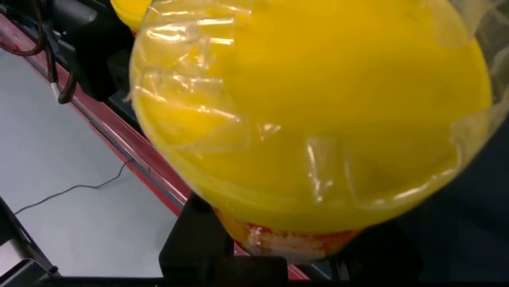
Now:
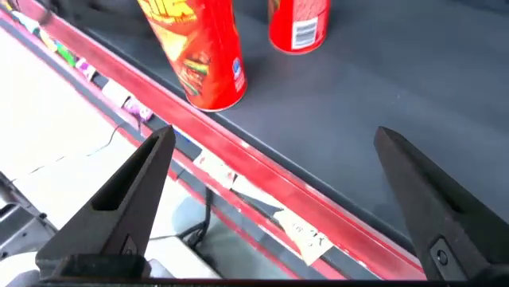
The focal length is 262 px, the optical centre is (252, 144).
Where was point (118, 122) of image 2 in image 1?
[129, 157]
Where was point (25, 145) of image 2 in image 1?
[37, 174]
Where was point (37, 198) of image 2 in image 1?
[43, 228]
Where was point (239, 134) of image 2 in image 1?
hidden
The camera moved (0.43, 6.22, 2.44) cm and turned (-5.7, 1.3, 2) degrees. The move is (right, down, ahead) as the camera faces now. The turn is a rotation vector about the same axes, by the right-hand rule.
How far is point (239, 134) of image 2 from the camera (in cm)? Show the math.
In image 1: hidden, so can't triangulate
Depth by eye ≈ 24.6 cm
